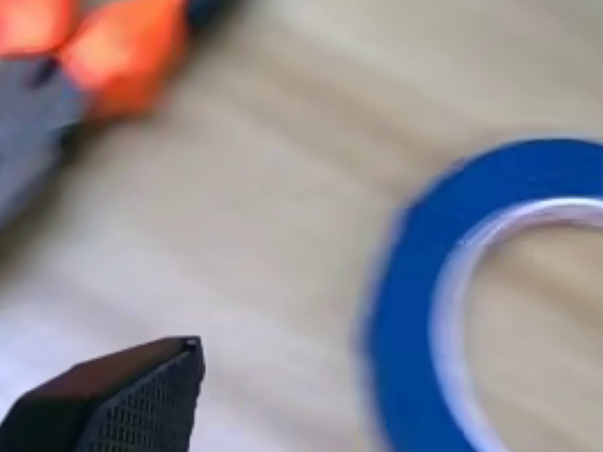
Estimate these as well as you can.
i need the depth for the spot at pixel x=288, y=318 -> That's 20.4 cm.
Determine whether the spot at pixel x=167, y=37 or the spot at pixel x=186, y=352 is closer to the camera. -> The spot at pixel x=186, y=352 is closer to the camera.
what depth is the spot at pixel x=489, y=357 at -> The depth is 20.6 cm.
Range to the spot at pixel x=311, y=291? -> Roughly 20.8 cm.
